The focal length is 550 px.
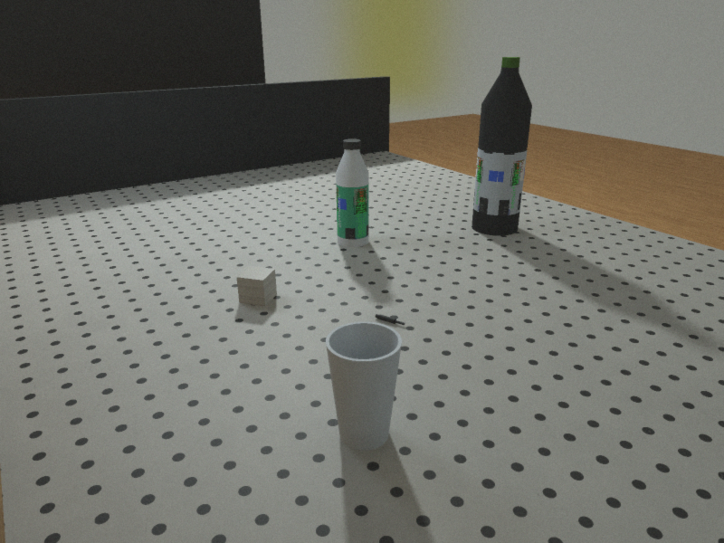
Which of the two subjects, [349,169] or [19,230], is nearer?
[349,169]

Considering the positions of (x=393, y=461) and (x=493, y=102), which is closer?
(x=393, y=461)

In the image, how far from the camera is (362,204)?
0.960m

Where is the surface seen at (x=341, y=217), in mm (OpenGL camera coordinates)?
(-36, 95, -972)

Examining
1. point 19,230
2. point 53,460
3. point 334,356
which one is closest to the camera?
point 334,356

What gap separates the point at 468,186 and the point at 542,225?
0.306m

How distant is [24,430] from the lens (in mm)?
541

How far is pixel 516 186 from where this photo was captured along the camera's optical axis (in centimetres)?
100.5

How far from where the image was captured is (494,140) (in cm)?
97.3

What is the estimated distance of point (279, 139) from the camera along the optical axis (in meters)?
1.539

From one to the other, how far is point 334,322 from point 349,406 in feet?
0.826

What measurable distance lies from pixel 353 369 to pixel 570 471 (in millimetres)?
214

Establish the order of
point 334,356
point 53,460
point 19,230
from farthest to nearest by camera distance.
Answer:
point 19,230 > point 53,460 > point 334,356

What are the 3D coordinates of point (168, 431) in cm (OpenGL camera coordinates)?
(-18.9, -15.6, -53.9)

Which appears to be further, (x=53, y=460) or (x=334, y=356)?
(x=53, y=460)

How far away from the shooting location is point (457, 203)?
4.035 ft

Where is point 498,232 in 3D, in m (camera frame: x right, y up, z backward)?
(0.255, 0.074, -1.034)

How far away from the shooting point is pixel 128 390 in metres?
0.600

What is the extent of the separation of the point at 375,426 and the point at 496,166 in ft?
2.067

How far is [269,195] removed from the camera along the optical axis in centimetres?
129.6

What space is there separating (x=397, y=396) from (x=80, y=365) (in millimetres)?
372

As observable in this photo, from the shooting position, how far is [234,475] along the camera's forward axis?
0.485 m

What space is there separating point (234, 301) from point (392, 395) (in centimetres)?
36.7
